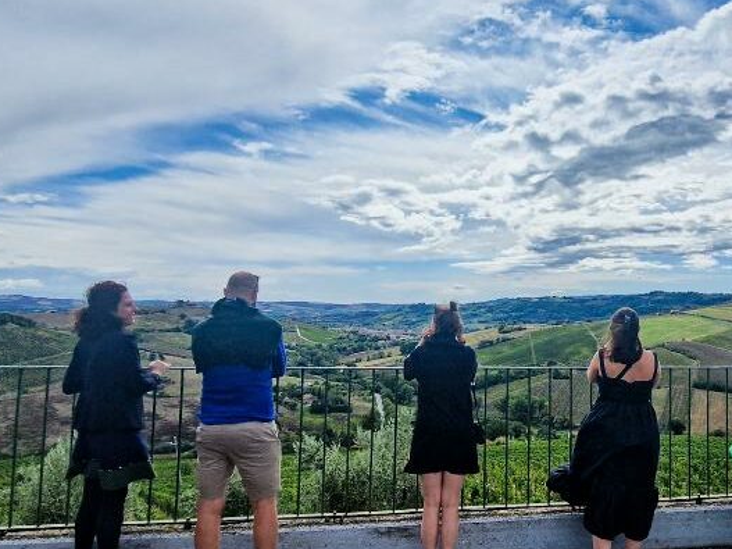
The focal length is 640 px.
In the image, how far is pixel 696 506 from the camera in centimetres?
492

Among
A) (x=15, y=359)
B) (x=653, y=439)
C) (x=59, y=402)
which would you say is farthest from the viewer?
(x=15, y=359)

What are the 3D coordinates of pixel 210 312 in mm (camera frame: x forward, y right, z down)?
(4641, -981, 256)

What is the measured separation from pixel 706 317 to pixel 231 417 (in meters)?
55.2

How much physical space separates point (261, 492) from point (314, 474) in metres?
3.53

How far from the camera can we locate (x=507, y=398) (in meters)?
5.04

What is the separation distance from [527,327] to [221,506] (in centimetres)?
5582

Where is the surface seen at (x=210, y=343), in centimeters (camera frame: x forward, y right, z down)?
(451, -95, 46)

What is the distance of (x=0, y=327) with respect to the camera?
49.5 meters

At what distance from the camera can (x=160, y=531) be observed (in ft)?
17.0

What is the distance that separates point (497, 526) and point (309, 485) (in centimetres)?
404

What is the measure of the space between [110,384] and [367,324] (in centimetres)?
7208

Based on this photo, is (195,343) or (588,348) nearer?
(195,343)

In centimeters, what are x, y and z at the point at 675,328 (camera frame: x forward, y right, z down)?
(4520, 2386, 430)

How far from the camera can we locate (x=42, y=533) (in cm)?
536

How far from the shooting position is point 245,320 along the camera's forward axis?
15.0 feet

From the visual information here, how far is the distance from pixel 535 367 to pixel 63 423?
12.6ft

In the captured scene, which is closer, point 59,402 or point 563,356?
point 59,402

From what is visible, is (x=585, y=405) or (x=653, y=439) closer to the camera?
(x=653, y=439)

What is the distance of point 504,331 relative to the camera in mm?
58745

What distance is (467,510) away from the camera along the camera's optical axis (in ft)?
17.2

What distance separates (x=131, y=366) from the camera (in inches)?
188

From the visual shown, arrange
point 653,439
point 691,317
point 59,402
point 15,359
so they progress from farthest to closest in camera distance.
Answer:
point 691,317
point 15,359
point 59,402
point 653,439
